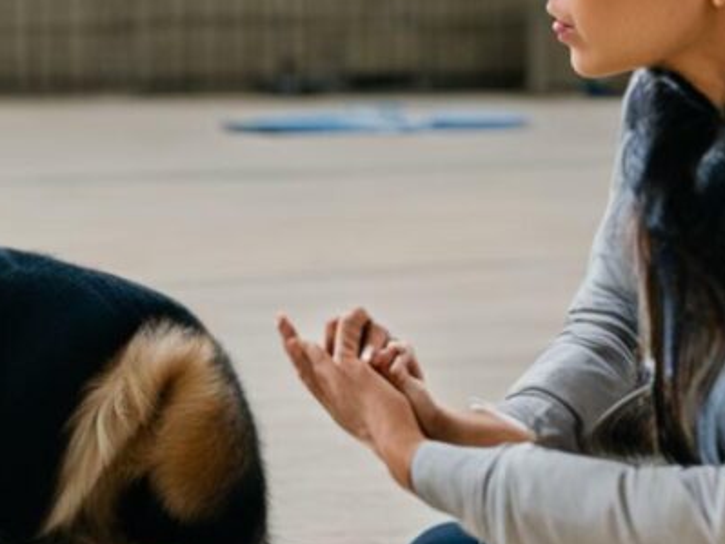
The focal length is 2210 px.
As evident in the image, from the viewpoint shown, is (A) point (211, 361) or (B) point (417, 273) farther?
(B) point (417, 273)

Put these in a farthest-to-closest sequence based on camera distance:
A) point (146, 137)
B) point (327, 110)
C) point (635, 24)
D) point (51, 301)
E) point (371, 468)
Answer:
point (327, 110) → point (146, 137) → point (371, 468) → point (51, 301) → point (635, 24)

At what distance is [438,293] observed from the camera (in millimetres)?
6126

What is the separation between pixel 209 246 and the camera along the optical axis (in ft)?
23.0

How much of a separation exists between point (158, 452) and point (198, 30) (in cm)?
1163

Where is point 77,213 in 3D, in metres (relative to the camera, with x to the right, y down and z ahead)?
(-1.00, -0.20, 7.69)

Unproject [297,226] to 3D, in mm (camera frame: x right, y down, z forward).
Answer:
(-222, -155, 7558)

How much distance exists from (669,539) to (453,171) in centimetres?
769

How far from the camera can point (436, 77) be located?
15429 millimetres

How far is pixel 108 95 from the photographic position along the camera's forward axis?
14276 mm

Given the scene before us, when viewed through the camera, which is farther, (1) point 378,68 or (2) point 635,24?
(1) point 378,68

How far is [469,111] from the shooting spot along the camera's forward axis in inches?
510

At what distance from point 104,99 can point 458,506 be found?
1213 cm

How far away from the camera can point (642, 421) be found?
7.53 ft

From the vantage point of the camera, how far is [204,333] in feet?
10.9

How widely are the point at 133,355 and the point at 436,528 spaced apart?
895 mm

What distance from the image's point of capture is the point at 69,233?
7.14m

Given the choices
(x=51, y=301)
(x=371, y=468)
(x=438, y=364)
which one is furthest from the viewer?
(x=438, y=364)

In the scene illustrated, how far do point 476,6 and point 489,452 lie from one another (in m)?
13.7

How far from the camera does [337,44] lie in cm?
1512

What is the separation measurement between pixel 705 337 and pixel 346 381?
343 millimetres

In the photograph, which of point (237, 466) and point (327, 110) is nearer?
point (237, 466)

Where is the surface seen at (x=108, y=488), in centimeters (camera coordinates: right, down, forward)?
(-37, 31, 321)
